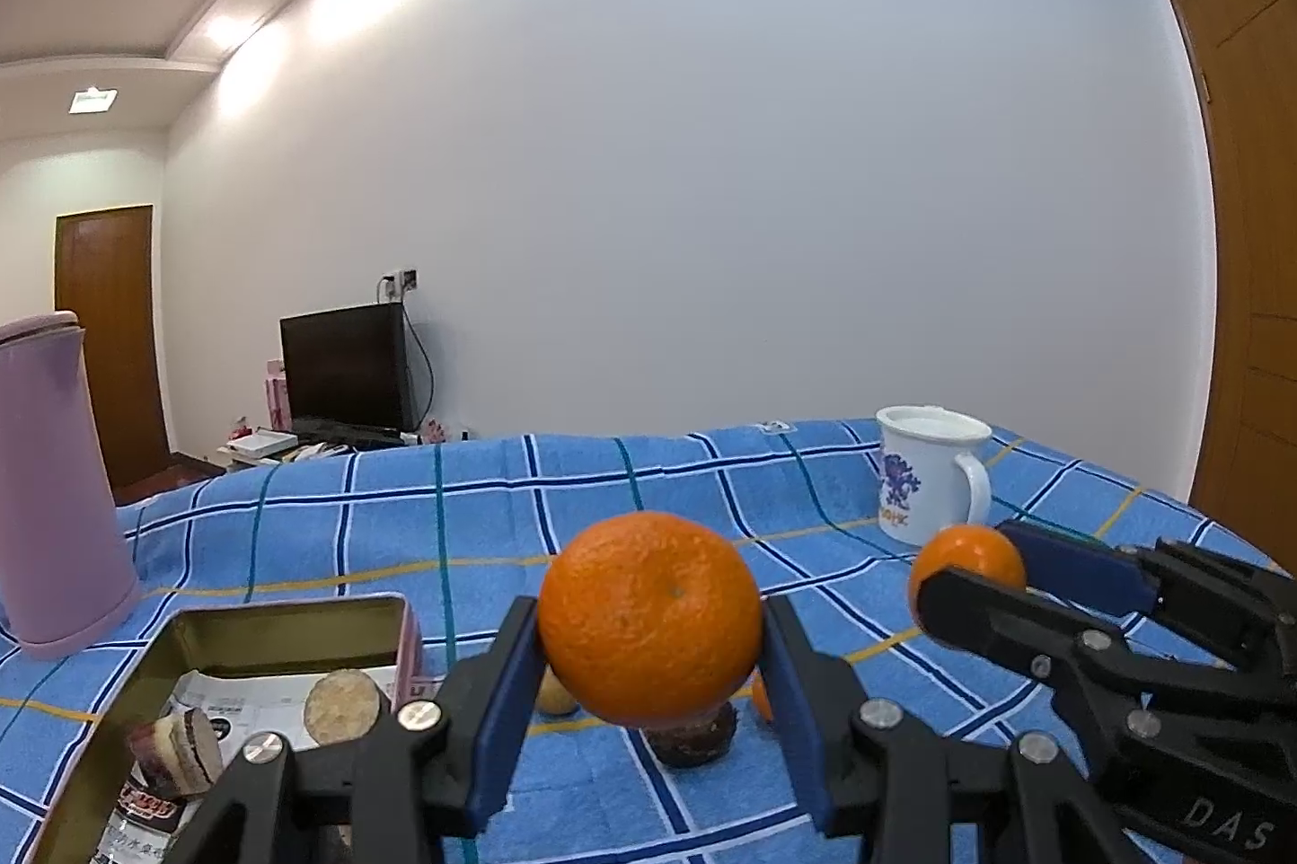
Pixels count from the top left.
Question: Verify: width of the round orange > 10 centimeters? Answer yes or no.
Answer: No

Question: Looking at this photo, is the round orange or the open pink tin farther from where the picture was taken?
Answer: The open pink tin

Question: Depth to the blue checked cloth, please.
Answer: Approximately 17.2 centimeters

